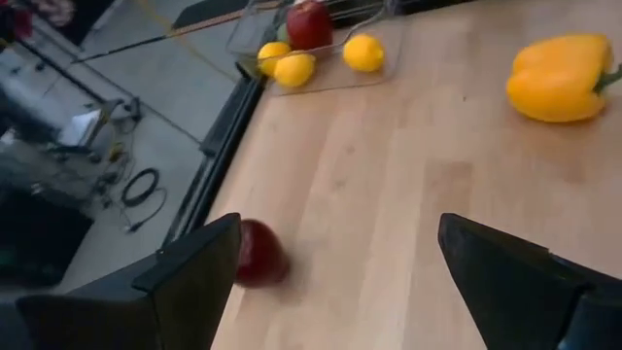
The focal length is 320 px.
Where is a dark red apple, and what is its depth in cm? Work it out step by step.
Location: (309, 23)
Endpoints: (286, 29), (330, 19)
Size in pixels = √((330 − 286)² + (29 − 19)²) = 45 px
True size ≈ 7.0 cm
Distance from the camera = focal length × true size / size in pixels = 320 × 7.0 / 45 = 49.8 cm
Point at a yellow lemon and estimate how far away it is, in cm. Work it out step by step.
Location: (275, 49)
Endpoints: (261, 69), (280, 42)
Size in pixels = √((280 − 261)² + (69 − 42)²) = 33 px
True size ≈ 5.4 cm
Distance from the camera = focal length × true size / size in pixels = 320 × 5.4 / 33 = 52.4 cm
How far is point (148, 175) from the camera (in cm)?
211.6
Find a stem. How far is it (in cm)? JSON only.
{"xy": [604, 82], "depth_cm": 27.6}
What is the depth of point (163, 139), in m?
2.263
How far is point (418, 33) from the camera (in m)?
0.477
